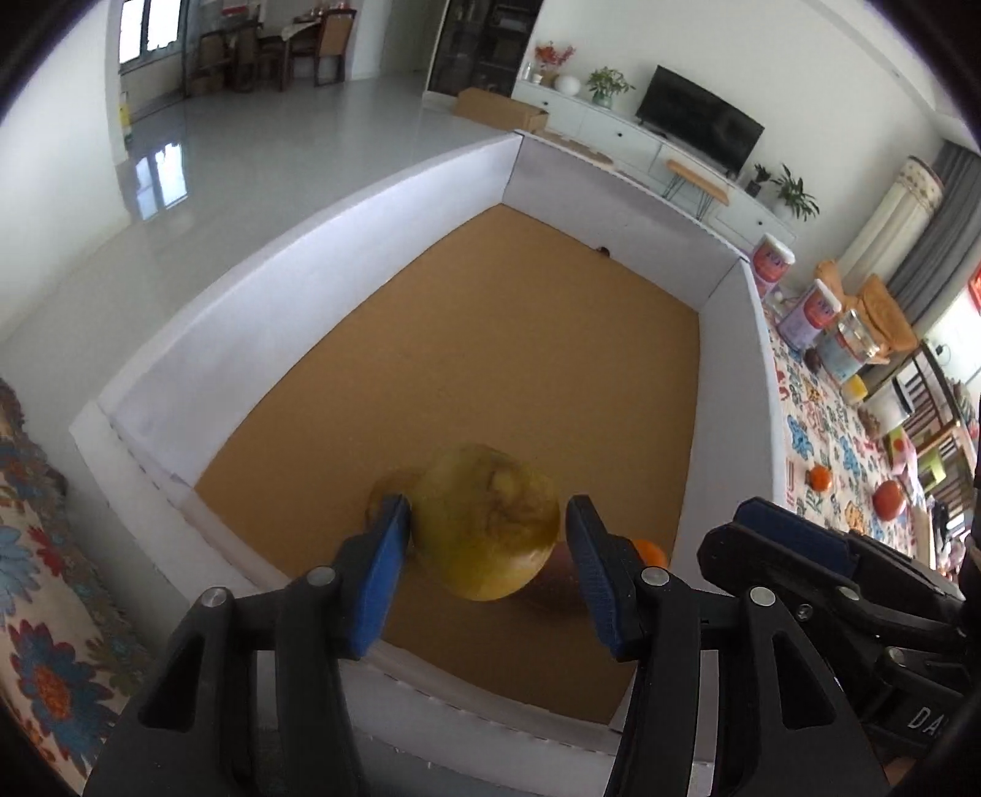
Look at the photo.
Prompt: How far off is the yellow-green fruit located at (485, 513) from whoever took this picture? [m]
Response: 0.095 meters.

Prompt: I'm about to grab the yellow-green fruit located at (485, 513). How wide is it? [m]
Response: 0.043 meters.

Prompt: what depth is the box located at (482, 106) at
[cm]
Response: 208.8 centimeters.

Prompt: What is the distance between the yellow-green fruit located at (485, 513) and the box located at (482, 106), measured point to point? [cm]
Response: 294.7 centimeters.

